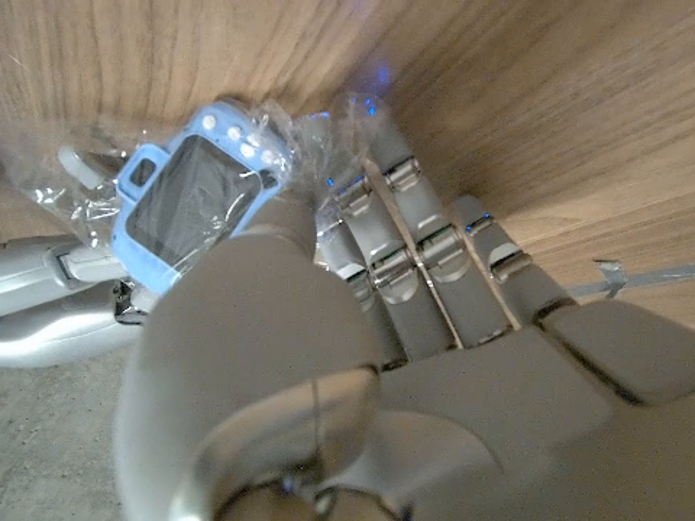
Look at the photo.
I want to know how far the surface at [614, 193] is from the camera. (Unit: cm) Format: JSON
Answer:
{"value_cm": 14.5}
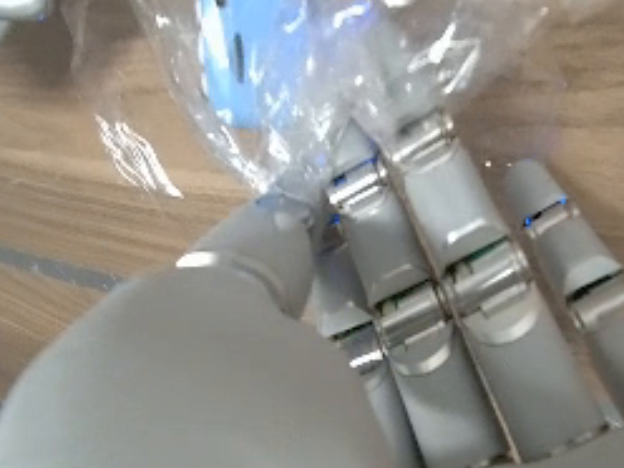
I want to know how far the surface at [371, 247] is from the camera. (Unit: cm) Format: JSON
Answer:
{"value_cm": 12.5}
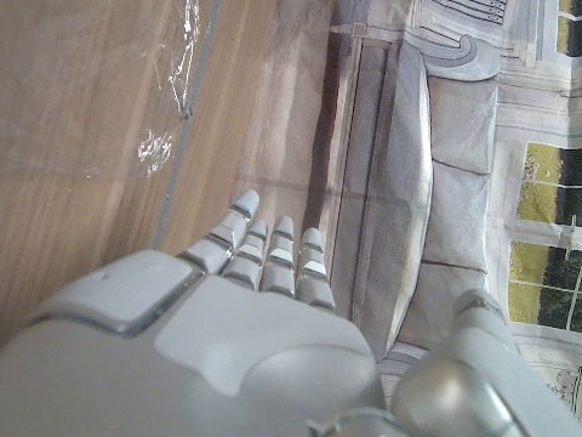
I want to know how far the surface at [297, 71] is from the camera. (Unit: cm) Format: JSON
Answer:
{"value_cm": 56.0}
